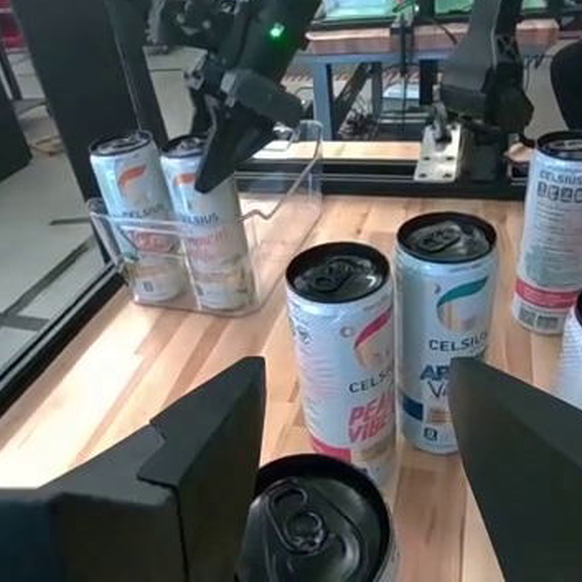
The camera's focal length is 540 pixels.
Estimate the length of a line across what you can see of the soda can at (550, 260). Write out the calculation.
Physical size ≈ 16.2 cm
Endpoints: (534, 332), (581, 131)
Apparent size = √((581 - 534)² + (332 - 131)²) = 206 px
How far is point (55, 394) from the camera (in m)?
0.445
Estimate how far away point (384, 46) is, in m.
1.524
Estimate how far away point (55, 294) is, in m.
2.220
